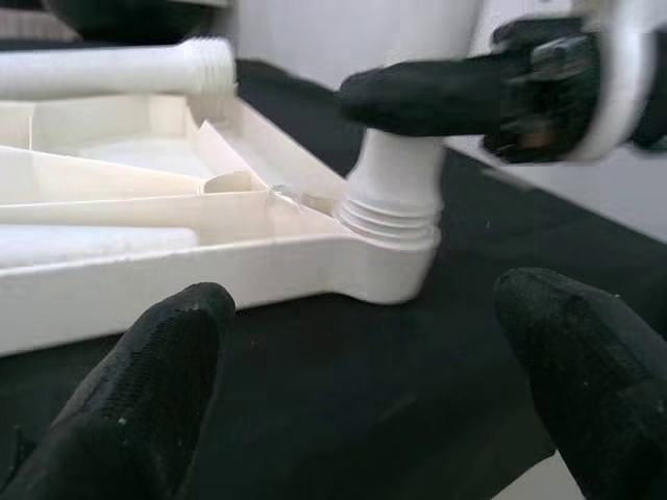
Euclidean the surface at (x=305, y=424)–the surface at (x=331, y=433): 1.1 centimeters.
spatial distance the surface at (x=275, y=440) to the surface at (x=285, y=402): 1.6 centimeters.
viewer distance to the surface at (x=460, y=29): 17.3 centimeters.
